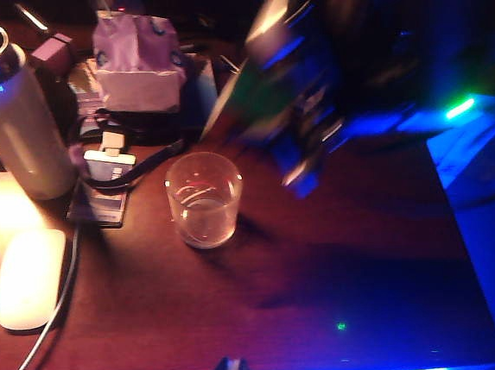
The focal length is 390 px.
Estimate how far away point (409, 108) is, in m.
0.29
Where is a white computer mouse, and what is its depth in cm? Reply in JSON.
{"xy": [28, 282], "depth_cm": 41.0}
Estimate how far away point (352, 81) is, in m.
0.31
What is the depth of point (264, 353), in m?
0.42
